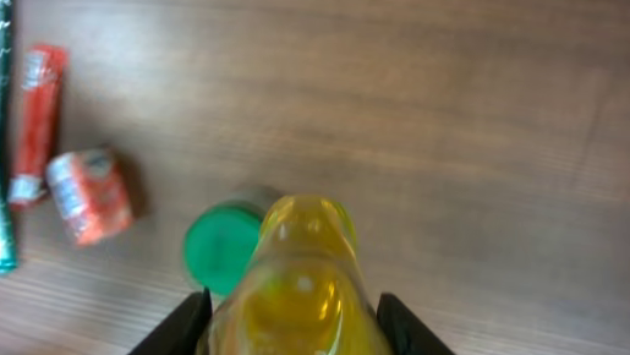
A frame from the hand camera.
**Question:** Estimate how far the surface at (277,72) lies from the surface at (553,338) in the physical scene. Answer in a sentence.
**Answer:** distance from the surface at (553,338) to the surface at (277,72) is roughly 32.6 centimetres

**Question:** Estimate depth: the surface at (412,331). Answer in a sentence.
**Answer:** In this image, the depth of the surface at (412,331) is roughly 7.4 centimetres.

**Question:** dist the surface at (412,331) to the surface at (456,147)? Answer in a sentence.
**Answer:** The distance separating the surface at (412,331) and the surface at (456,147) is roughly 28.0 centimetres.

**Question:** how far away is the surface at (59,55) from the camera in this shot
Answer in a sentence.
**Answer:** The distance between the lens and the surface at (59,55) is 34.4 centimetres.

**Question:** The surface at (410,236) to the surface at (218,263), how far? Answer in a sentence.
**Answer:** A straight line from the surface at (410,236) to the surface at (218,263) would be 16.5 centimetres long.

